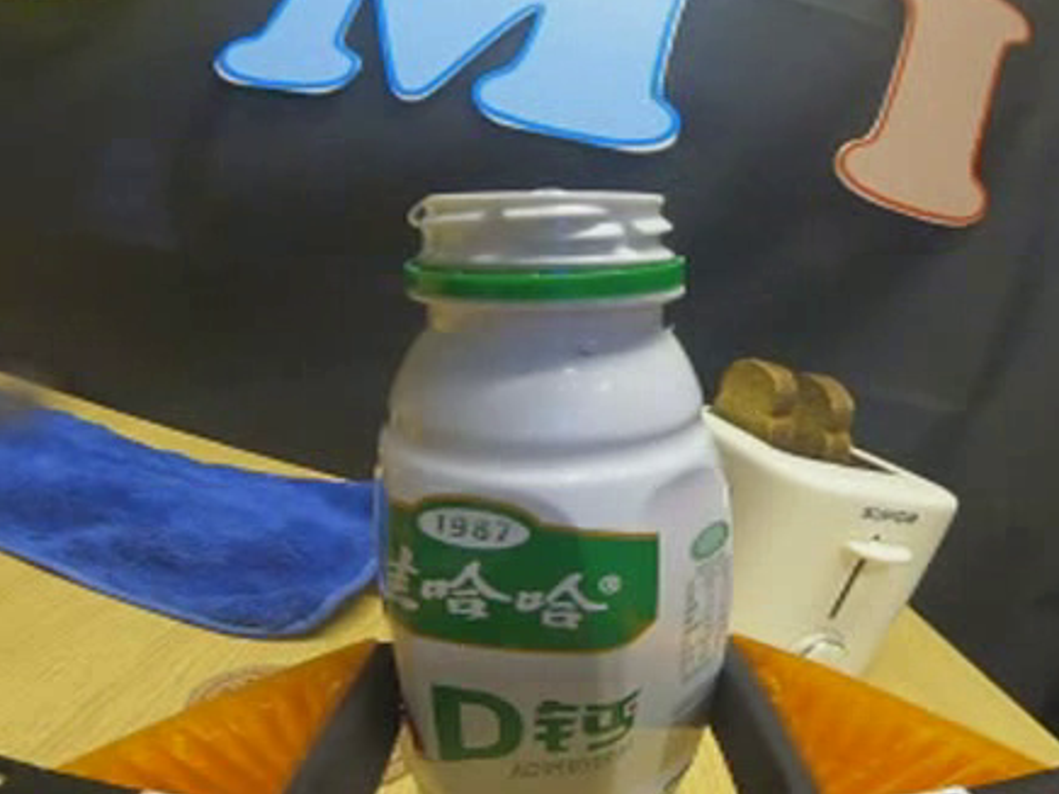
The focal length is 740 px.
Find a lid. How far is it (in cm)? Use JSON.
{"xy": [550, 246], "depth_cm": 9.9}
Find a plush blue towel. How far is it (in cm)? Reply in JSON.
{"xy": [236, 549], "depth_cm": 33.2}
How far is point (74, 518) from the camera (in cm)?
31.8
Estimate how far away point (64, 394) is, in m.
0.561
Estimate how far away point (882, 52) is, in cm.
47.3
